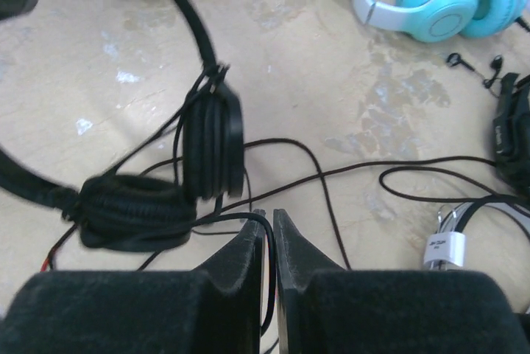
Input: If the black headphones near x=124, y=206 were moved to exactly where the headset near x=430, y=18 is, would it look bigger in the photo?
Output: no
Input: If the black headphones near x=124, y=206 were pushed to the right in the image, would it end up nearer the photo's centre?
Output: yes
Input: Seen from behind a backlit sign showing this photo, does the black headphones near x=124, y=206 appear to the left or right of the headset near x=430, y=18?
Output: right
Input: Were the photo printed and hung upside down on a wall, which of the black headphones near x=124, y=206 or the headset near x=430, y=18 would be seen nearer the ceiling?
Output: the black headphones
